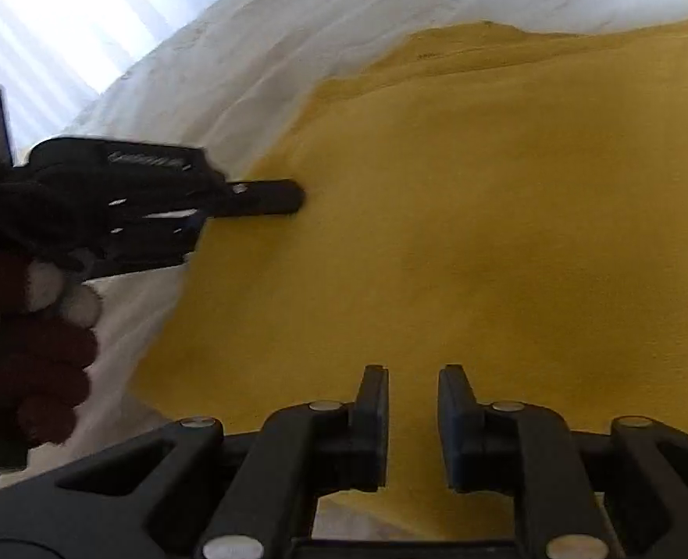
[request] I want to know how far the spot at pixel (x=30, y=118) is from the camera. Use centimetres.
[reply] 141.5
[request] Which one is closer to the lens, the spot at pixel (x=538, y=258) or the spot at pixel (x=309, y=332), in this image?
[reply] spot at pixel (x=538, y=258)
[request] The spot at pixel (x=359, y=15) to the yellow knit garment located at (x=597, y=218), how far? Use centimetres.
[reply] 30.5
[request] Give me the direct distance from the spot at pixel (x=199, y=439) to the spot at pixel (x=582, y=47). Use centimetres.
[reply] 24.1
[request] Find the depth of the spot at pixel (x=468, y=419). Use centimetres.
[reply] 9.9
